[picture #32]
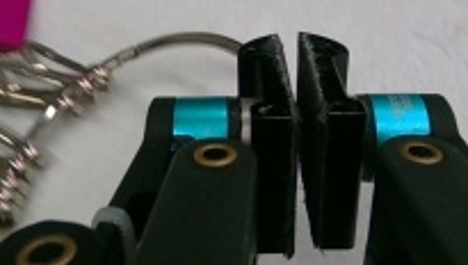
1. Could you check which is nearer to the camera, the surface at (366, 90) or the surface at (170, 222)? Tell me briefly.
The surface at (170, 222), it seems.
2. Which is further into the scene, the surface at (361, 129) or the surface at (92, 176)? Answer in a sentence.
My answer is the surface at (92, 176).
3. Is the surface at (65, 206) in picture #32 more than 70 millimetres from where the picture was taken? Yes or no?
yes
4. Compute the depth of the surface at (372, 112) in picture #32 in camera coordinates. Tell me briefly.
About 86 millimetres.
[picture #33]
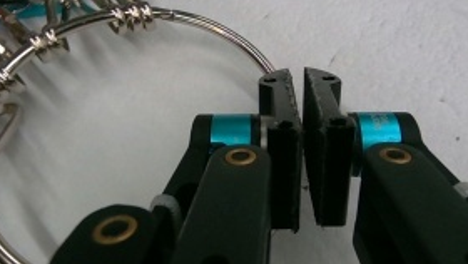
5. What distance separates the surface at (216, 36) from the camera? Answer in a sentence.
The camera is 127 millimetres from the surface at (216, 36).
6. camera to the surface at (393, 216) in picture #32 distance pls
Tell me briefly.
71 millimetres.
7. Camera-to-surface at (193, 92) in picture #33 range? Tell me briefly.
Roughly 120 millimetres from the viewpoint.
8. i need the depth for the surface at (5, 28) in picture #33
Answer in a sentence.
It's roughly 125 millimetres from the lens.
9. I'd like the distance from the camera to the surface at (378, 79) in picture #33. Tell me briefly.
115 millimetres from the camera.
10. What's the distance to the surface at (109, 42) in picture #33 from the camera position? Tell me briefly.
Around 131 millimetres.
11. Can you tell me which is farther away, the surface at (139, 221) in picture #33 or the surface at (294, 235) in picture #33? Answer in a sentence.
That would be the surface at (294, 235) in picture #33.
